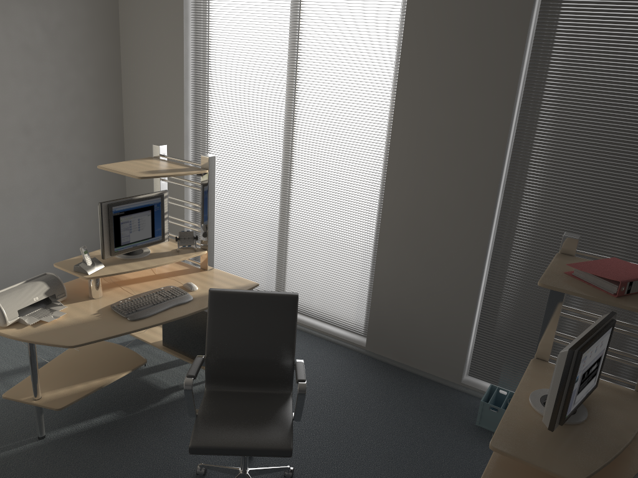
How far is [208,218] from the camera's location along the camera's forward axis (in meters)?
3.86

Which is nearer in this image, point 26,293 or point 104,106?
point 26,293

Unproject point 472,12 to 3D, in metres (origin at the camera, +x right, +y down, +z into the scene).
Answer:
(0.95, -1.41, 3.42)

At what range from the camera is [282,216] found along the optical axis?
15.3 feet

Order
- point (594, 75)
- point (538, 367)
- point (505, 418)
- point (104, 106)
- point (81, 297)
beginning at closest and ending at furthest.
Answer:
1. point (505, 418)
2. point (538, 367)
3. point (594, 75)
4. point (81, 297)
5. point (104, 106)

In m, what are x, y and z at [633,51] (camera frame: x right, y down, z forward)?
(1.76, -1.05, 3.09)

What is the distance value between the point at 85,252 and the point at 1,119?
1711mm

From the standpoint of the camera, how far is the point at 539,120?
3.44 metres

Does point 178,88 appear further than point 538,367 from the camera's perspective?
Yes

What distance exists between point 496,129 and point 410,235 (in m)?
0.96

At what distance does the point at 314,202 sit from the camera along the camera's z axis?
14.7 ft

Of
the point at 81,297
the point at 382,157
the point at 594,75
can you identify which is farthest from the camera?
the point at 382,157

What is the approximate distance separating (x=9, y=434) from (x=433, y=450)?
8.45 feet

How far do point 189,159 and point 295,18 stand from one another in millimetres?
1626

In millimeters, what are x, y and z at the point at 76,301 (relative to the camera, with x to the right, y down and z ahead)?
(-1488, 385, 3397)

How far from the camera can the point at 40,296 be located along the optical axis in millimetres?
3217

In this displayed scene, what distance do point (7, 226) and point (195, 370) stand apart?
2828 millimetres

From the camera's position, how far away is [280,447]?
2602 millimetres

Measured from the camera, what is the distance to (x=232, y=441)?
2607mm

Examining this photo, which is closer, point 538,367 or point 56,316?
point 538,367

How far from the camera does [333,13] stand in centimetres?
411

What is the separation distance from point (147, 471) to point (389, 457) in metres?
1.41

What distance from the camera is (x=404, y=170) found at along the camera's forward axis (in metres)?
3.92
